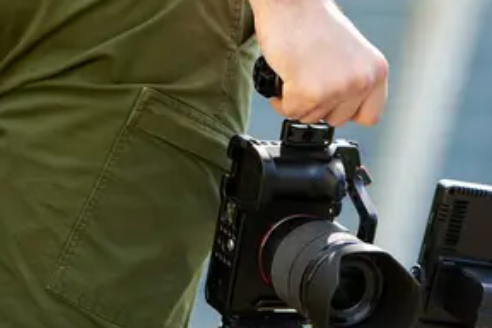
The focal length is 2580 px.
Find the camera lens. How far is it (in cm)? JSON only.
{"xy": [339, 282], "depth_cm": 178.2}
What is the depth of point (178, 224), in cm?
182.0
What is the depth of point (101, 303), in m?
1.787
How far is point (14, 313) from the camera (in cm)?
179.0
